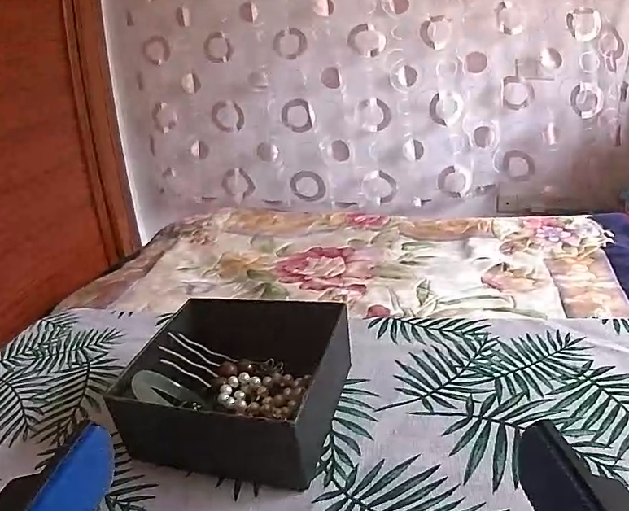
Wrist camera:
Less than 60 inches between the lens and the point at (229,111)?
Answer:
No.
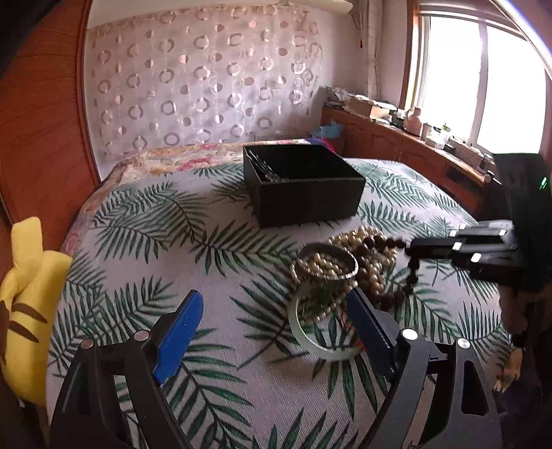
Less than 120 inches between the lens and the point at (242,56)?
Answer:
Yes.
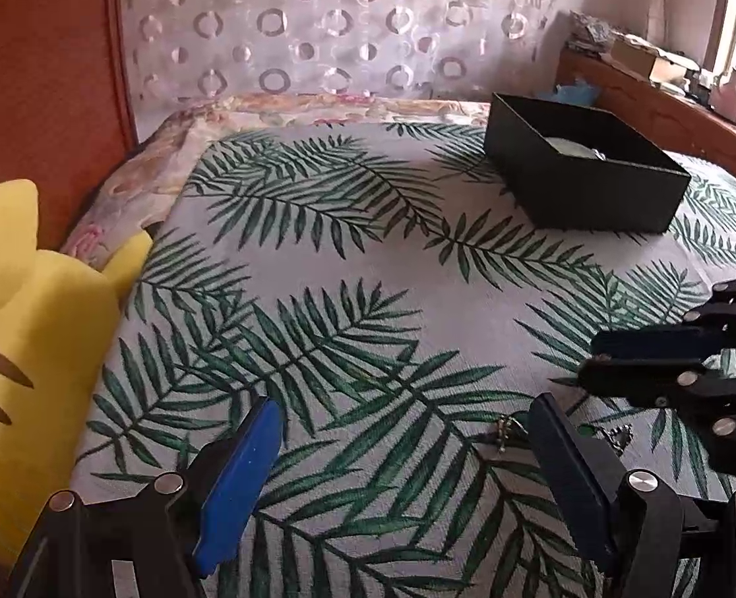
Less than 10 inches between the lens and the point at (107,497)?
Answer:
Yes.
